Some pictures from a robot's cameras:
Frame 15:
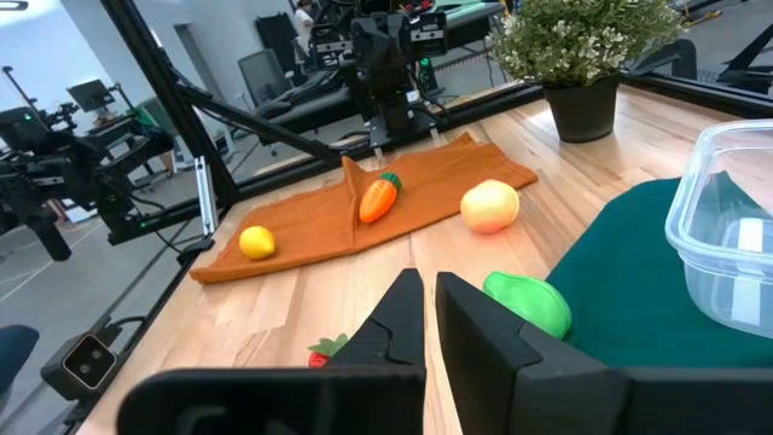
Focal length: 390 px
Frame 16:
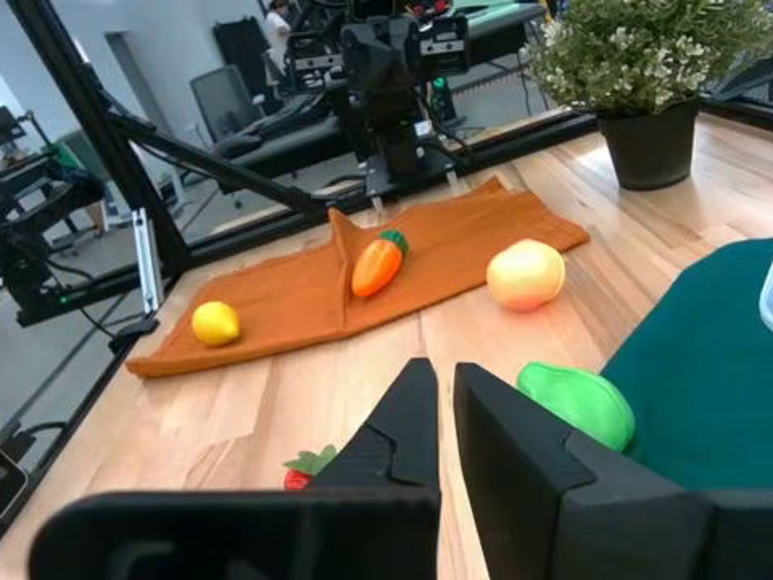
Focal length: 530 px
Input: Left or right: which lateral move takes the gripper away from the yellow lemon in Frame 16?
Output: Right
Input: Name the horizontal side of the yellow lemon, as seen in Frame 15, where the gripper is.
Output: Right
